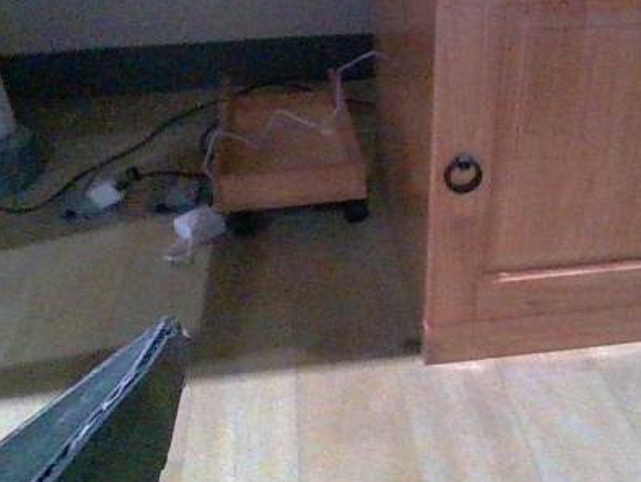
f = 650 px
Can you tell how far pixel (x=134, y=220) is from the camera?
121.2 cm
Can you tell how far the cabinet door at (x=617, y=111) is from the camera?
64.3 cm
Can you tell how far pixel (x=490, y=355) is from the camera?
79.8 cm
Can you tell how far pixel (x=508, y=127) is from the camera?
65.3 cm
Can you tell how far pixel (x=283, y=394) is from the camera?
83.6 cm
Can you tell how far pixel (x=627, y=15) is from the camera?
59.0 cm
